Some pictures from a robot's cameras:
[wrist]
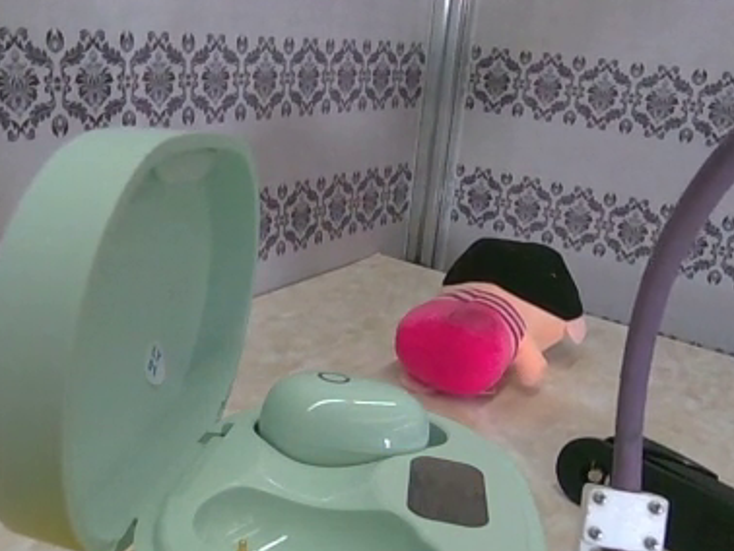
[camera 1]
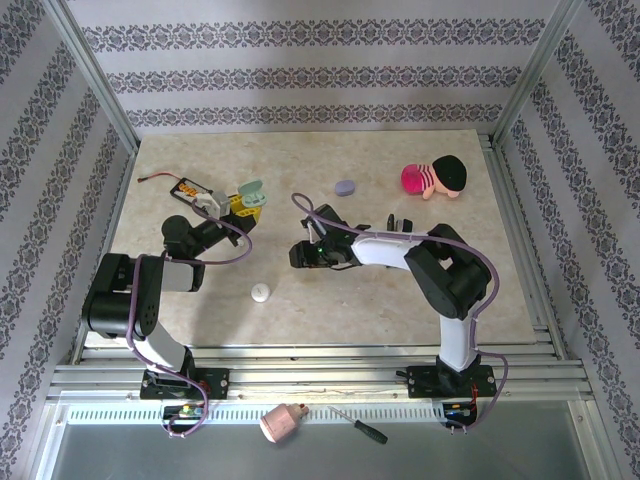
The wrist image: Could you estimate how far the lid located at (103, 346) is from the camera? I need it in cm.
Approx. 7.5 centimeters
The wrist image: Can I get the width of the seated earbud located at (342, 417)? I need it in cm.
Approx. 1.1 centimeters
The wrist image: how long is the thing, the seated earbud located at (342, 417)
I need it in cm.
Approx. 2.0 centimeters
